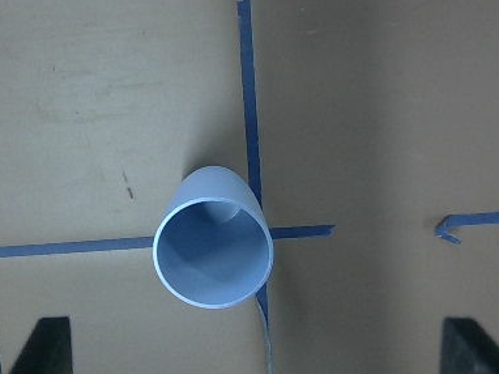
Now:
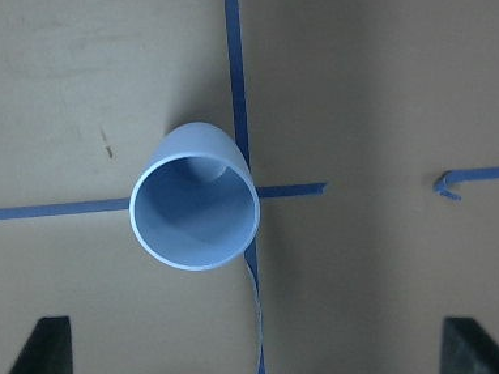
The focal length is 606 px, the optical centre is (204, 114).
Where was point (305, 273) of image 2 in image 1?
[313, 311]
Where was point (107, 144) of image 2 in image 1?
[128, 185]
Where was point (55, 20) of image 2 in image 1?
[83, 68]
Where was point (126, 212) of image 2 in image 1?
[146, 251]
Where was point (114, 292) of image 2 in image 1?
[130, 326]
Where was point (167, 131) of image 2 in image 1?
[186, 174]
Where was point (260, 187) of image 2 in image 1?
[272, 229]
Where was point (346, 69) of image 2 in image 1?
[354, 118]
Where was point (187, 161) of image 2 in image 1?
[206, 204]
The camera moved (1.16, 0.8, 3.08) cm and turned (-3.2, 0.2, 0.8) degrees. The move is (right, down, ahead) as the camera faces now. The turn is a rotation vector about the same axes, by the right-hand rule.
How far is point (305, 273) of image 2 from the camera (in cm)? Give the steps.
In image 1: (313, 311)
Lens distortion: small
Without the rotation = (313, 311) rotated by (3.2, -0.2, -0.8) degrees = (312, 273)
Shift in x = 312 - 305 = 7 px, too small to triangulate
Estimated depth ~ 49.8 cm
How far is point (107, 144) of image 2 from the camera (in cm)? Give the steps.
In image 1: (128, 185)
Lens distortion: small
Without the rotation = (128, 185) rotated by (3.2, -0.2, -0.8) degrees = (127, 152)
Shift in x = 127 - 107 = 20 px
Pixels from centre = 127 - 204 = -77 px
Depth = (focal length * move right - pixels from centre * move ahead) / shift = (606 * 1.16 - (-77) * 3.08) / 20 = (702.96 - (-237.16)) / 20 = 940.12 / 20 = 47.0 cm
